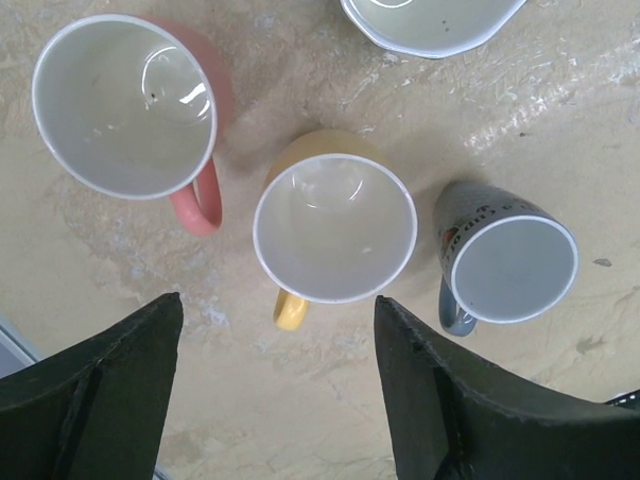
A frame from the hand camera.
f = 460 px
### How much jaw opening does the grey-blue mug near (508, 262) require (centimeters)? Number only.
7.2

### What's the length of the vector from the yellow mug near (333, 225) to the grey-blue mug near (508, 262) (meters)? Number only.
0.115

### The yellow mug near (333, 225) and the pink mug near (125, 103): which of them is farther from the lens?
yellow mug

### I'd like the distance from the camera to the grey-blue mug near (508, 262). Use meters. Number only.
0.279

